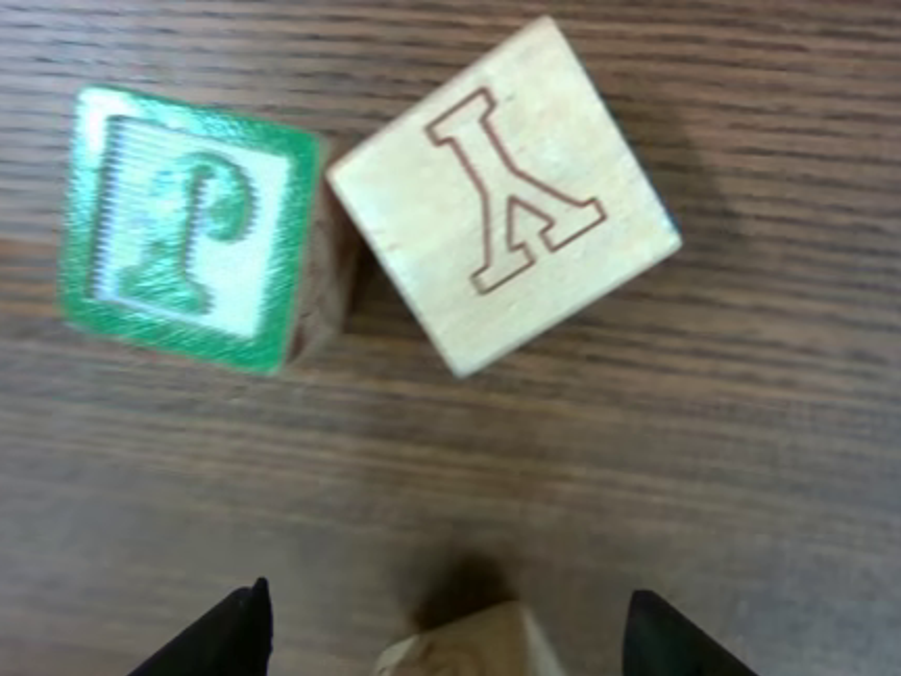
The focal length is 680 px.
In a mirrored copy of this image, which would be further left, the red-outlined letter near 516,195 or the green-faced cube near 209,249? -> the red-outlined letter
When the red-outlined letter is spotted after the green-faced cube near 209,249 during a straight side-to-side glance across the photo, toward which side, right or left, is the glance moving? -> right
